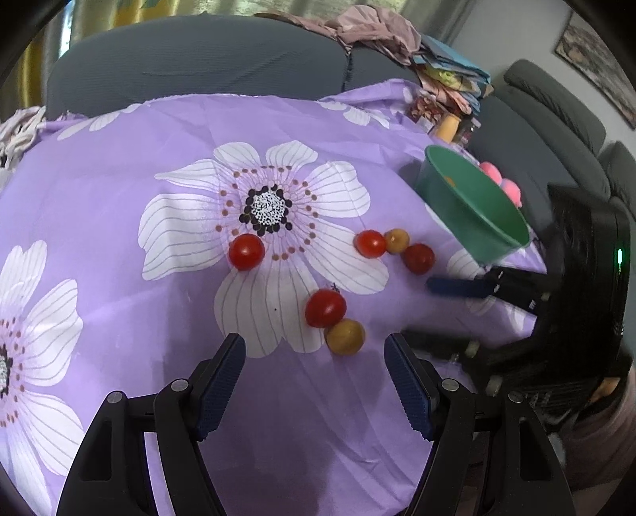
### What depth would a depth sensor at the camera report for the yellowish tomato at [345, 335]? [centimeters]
The yellowish tomato at [345, 335] sits 15.8 cm from the camera.

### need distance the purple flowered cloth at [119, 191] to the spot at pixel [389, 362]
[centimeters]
The purple flowered cloth at [119, 191] and the spot at pixel [389, 362] sit about 26.9 cm from each other.

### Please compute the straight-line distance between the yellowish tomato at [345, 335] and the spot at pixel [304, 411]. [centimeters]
The distance of the yellowish tomato at [345, 335] from the spot at pixel [304, 411] is about 5.6 cm.

